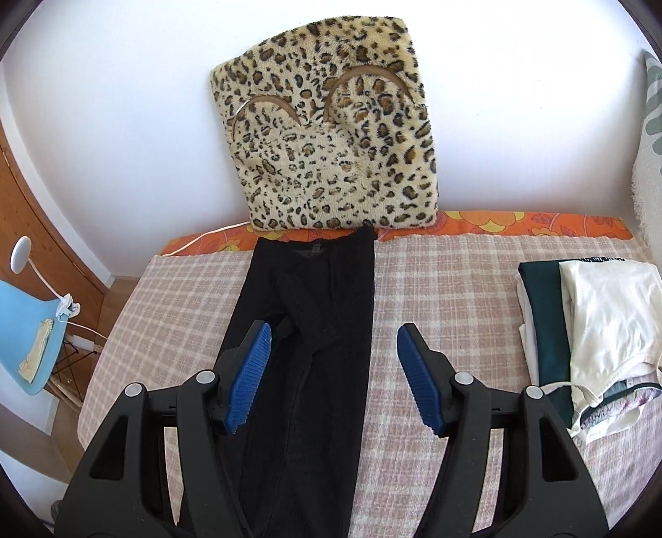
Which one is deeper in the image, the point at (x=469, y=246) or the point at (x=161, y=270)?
point at (x=161, y=270)
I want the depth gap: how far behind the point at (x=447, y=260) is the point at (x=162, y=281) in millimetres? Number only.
175
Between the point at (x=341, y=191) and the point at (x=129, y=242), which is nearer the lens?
point at (x=341, y=191)
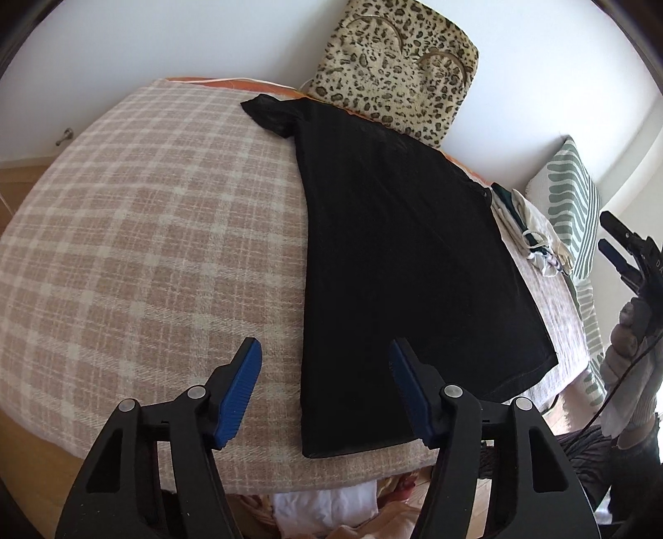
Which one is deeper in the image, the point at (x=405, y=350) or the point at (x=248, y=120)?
point at (x=248, y=120)
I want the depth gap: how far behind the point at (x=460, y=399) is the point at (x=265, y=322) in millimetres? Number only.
98
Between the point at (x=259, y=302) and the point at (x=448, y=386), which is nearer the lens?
point at (x=448, y=386)
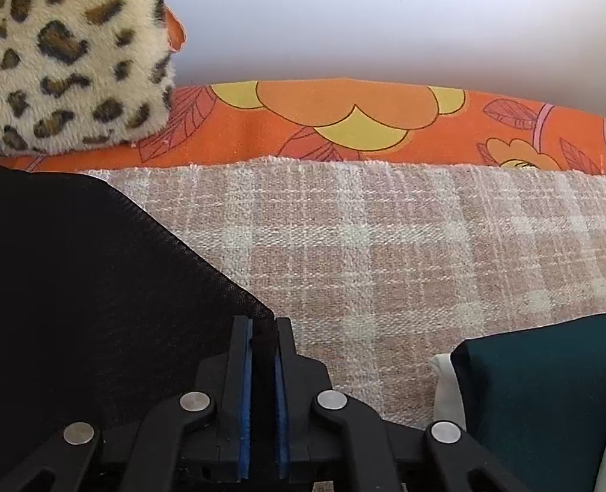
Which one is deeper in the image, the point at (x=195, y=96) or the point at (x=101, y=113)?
point at (x=195, y=96)
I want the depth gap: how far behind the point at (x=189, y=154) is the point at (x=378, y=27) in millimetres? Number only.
63
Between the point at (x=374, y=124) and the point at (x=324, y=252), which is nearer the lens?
point at (x=324, y=252)
